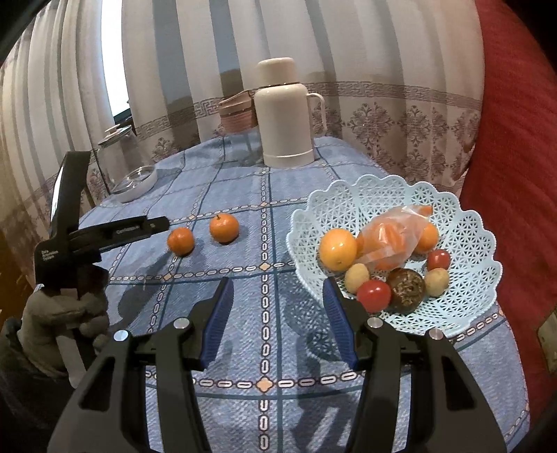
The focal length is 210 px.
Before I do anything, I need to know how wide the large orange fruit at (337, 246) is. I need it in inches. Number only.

1.4

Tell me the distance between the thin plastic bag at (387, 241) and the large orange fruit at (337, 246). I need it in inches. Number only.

1.8

